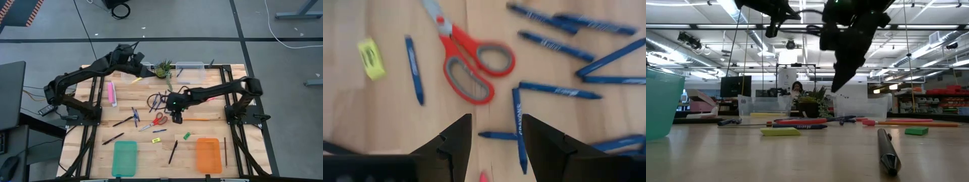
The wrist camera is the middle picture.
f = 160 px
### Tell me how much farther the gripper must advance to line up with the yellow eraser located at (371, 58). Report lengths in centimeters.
I'd say 11.0cm.

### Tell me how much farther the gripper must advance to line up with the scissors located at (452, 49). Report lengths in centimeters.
I'd say 10.2cm.

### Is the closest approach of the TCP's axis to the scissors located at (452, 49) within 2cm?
No

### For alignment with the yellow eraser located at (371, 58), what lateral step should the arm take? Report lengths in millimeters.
Around 151mm left.

